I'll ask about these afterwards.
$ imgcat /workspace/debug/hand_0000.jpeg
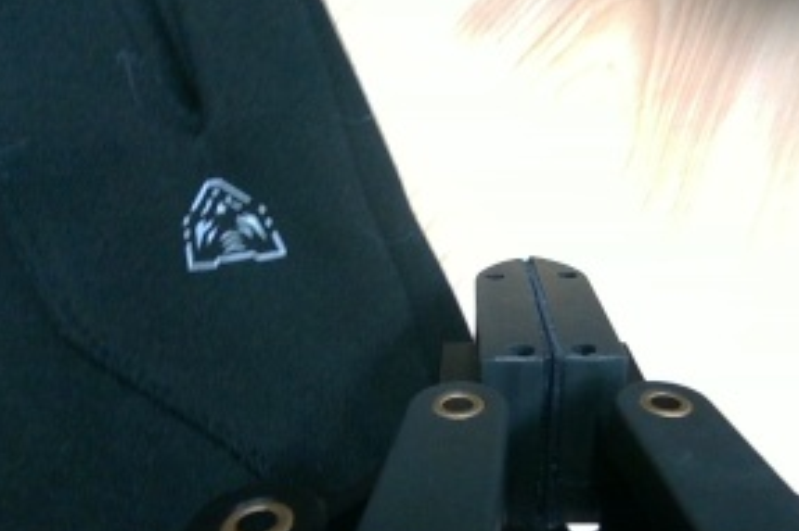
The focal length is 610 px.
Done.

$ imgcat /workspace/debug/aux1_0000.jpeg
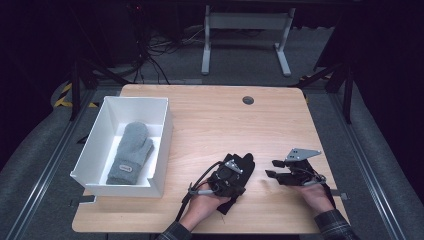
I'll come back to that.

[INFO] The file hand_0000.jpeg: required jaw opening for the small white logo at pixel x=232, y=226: 0.014 m
